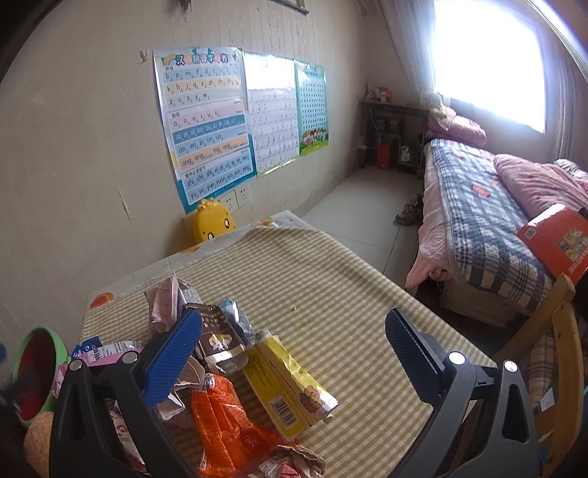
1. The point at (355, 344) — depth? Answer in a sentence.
I'd say 10.4 inches.
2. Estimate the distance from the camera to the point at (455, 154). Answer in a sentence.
The camera is 38.5 inches from the point at (455, 154).
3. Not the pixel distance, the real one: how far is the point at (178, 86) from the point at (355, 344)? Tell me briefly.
Looks like 32.1 inches.
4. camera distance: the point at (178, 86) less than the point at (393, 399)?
no
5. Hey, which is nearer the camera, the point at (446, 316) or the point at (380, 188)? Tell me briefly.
Going with the point at (446, 316).
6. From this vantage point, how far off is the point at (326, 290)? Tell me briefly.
About 13.5 inches.
